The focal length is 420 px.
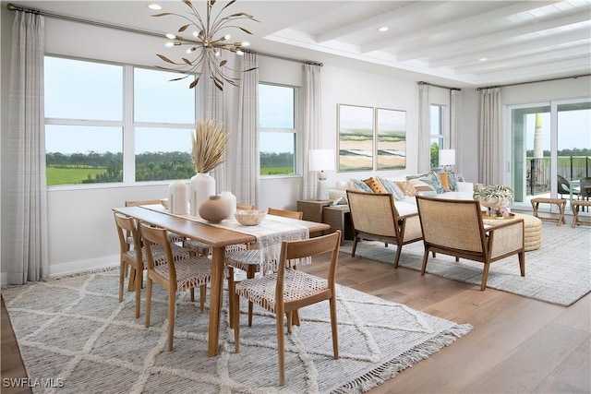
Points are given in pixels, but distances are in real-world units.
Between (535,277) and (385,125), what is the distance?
13.4 feet

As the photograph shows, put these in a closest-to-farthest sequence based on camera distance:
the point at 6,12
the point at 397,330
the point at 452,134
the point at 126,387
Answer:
1. the point at 126,387
2. the point at 397,330
3. the point at 6,12
4. the point at 452,134

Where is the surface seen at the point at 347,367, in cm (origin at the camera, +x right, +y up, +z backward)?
(29, -94, -230)

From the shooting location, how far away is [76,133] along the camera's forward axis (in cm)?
442

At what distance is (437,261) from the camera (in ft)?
15.1

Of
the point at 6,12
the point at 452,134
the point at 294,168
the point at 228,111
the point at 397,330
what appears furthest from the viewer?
the point at 452,134

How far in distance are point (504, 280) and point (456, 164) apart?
5.86 meters

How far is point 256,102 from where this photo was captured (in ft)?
18.0

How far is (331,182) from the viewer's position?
666cm

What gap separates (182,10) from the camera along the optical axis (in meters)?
3.96

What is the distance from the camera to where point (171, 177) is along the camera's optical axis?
509cm

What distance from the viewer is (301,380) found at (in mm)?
2178

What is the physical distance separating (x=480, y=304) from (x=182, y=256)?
2334 mm

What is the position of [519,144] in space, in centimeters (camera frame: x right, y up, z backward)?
(466, 110, -871)

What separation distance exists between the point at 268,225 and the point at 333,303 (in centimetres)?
70

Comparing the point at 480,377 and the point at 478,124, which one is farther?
the point at 478,124

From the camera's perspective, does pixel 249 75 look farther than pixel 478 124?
No

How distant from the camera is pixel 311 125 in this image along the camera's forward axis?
612cm

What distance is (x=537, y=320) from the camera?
296 cm

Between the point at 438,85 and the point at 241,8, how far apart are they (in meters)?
5.73

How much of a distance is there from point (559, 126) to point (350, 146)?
4430 millimetres

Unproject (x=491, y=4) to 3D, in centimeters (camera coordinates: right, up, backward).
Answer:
(212, 209, -452)
